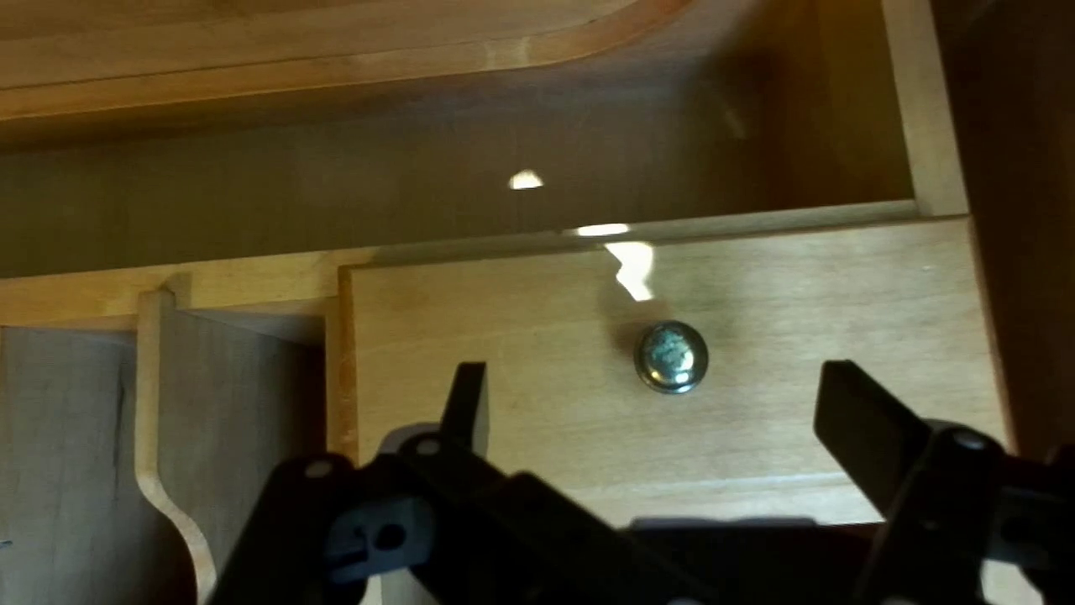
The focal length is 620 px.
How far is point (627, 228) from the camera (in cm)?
22.1
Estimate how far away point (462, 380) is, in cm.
14.2
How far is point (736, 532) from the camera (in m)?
0.094
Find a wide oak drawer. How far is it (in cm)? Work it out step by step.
Pixel: (579, 361)
Edge pixels: (357, 416), (994, 363)
Apparent span = √((994 − 357)² + (416 − 363)²) = 639 px
True span ≈ 20.1 cm
Depth = focal length × true span / apparent span = 620 × 20.1 / 639 = 19.5 cm
